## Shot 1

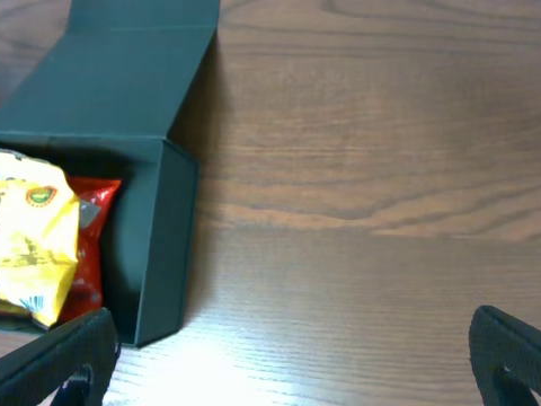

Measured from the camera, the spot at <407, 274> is 344 mm away.
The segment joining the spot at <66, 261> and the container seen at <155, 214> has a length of 116 mm.
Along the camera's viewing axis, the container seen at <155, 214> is 316 mm out.
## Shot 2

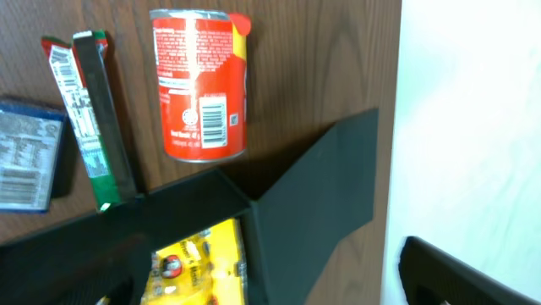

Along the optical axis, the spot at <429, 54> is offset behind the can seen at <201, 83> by 196 mm.
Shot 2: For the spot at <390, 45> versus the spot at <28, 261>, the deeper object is the spot at <390, 45>.
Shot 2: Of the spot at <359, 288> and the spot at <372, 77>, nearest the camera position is the spot at <372, 77>.
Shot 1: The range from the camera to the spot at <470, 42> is 370 mm.
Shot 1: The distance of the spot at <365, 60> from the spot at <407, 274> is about 229 mm.
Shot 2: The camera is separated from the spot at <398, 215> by 498 mm.
